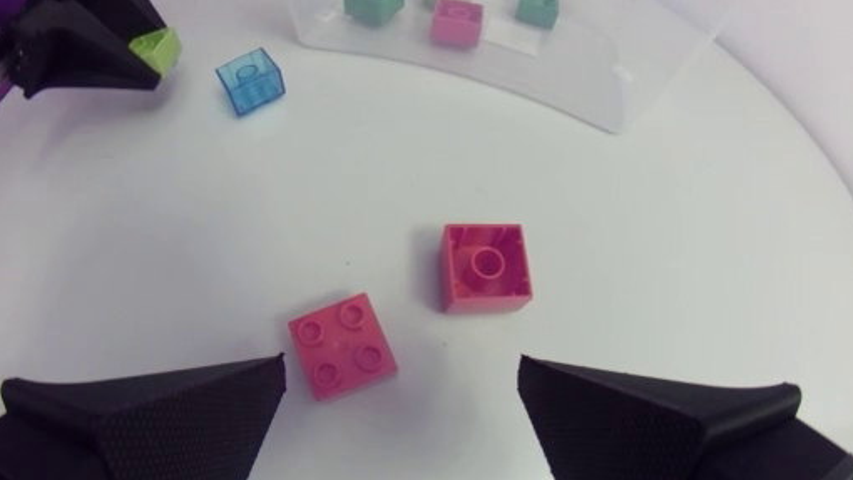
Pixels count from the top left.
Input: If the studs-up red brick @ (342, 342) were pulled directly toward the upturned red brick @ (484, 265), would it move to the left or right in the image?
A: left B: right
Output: B
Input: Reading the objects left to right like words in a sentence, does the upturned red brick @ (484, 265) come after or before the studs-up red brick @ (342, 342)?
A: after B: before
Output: A
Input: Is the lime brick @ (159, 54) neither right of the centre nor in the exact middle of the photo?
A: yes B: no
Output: A
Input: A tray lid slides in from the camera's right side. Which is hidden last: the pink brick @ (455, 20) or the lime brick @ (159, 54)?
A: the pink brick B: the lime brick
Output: B
